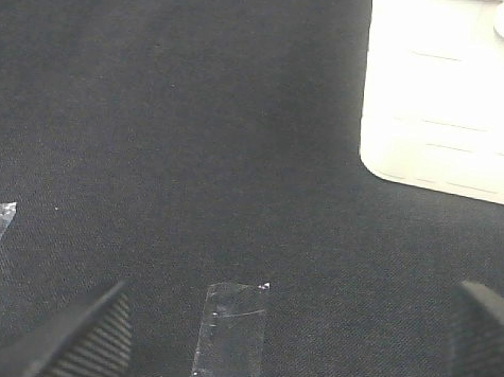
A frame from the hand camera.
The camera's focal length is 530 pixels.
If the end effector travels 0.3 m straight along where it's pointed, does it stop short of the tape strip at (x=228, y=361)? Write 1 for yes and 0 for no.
0

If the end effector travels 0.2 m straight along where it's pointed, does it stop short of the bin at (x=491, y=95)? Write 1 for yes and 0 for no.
1

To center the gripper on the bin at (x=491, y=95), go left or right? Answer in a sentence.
Aligning the TCP with the bin at (x=491, y=95) requires a shift to the right.

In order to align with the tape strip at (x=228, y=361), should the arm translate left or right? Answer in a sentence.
Relative to the gripper, the tape strip at (x=228, y=361) is on the left.

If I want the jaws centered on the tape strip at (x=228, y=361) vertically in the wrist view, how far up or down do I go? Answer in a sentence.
In the gripper frame, the tape strip at (x=228, y=361)'s up/down displacement from the approach line is 0.162 m down.

